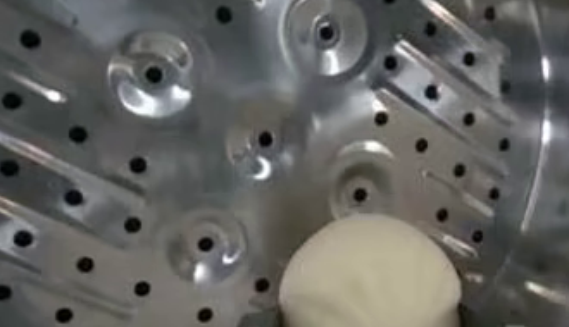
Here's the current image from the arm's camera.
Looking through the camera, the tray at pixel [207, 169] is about 9.7 inches away.
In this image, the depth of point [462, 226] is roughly 10.6 inches.
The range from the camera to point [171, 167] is 9.5 inches.
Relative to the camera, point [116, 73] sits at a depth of 9.2 inches.
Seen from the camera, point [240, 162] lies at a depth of 9.7 inches.
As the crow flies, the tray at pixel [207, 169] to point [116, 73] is 2.0 inches.
